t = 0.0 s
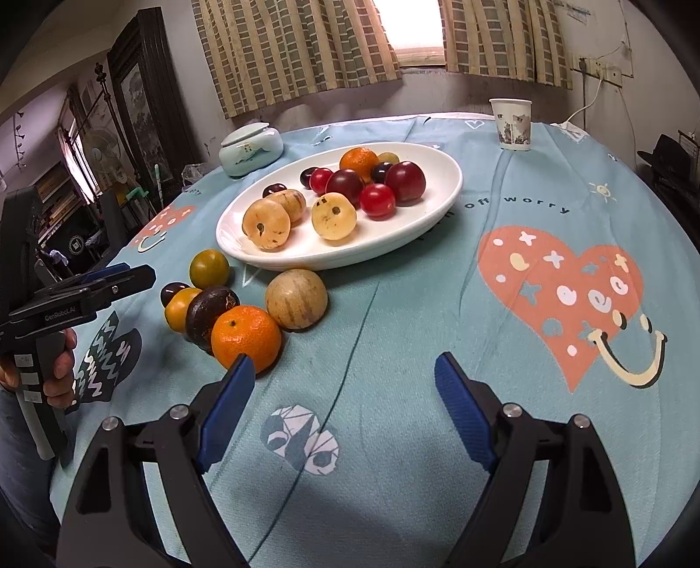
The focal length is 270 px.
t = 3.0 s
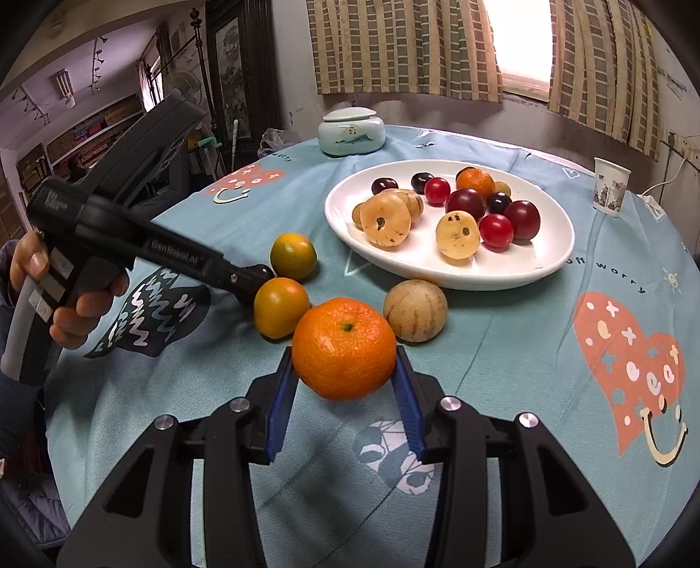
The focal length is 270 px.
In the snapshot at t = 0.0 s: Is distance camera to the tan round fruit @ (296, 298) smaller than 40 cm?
Yes.
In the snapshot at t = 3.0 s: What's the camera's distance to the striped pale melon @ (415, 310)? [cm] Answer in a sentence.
The camera sees the striped pale melon @ (415, 310) at a depth of 15.2 cm.
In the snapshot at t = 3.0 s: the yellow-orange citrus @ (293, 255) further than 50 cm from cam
No.
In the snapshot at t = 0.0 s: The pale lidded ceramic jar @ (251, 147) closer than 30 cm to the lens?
No.
